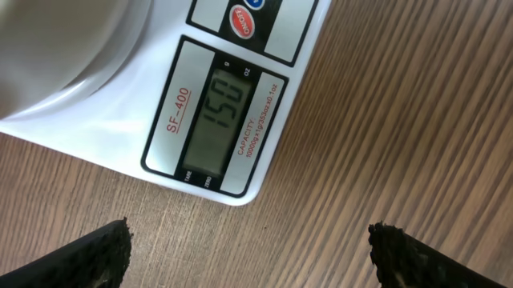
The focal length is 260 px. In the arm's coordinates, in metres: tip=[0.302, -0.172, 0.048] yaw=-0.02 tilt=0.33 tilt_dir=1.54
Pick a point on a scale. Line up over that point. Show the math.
Scale: pixel (179, 123)
Spot straight below the gripper: (255, 197)
Gap right in the image ≈ -0.038 m
Gap up in the image ≈ 0.039 m
Image right, in the arm's axes = (cos(yaw), sin(yaw)) = (cos(-0.02), sin(-0.02)) = (1.000, -0.020)
Image up, in the arm's axes = (-sin(yaw), cos(yaw)) = (0.020, 1.000)
Move = gap right × image right + gap up × image up = -0.038 × (1.000, -0.020) + 0.039 × (0.020, 1.000) = (-0.037, 0.040) m
Goal = tip + move = (0.302, -0.172) + (-0.037, 0.040) = (0.265, -0.132) m
Length of the move = √((-0.037)² + 0.040²) = 0.054 m
Lined up before the move (within 0.02 m)? 0.054 ≥ 0.02, so no
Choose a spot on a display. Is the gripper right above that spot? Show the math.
Display: pixel (209, 148)
Spot straight below the gripper: (255, 197)
Gap right in the image ≈ -0.024 m
Gap up in the image ≈ 0.027 m
Image right, in the arm's axes = (cos(yaw), sin(yaw)) = (cos(-0.02), sin(-0.02)) = (1.000, -0.020)
Image up, in the arm's axes = (-sin(yaw), cos(yaw)) = (0.020, 1.000)
Move = gap right × image right + gap up × image up = -0.024 × (1.000, -0.020) + 0.027 × (0.020, 1.000) = (-0.023, 0.027) m
Goal = tip + move = (0.302, -0.172) + (-0.023, 0.027) = (0.279, -0.145) m
Length of the move = √((-0.023)² + 0.027²) = 0.035 m
Lined up (within 0.02 m)? 0.035 ≥ 0.02, so no
